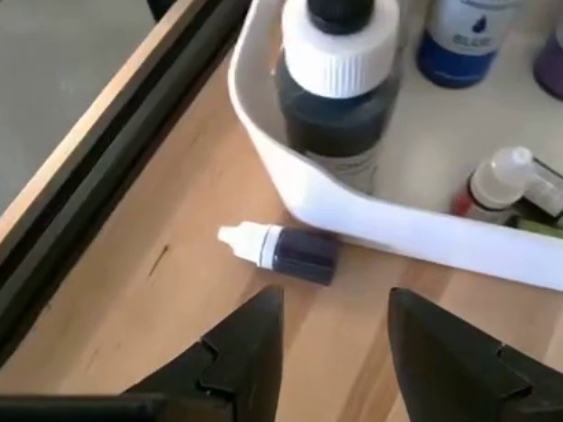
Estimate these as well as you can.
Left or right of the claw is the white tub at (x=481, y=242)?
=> Right
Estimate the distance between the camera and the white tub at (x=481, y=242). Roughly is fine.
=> About 139 millimeters
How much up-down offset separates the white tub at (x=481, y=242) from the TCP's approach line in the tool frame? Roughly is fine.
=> Up: 5 millimeters
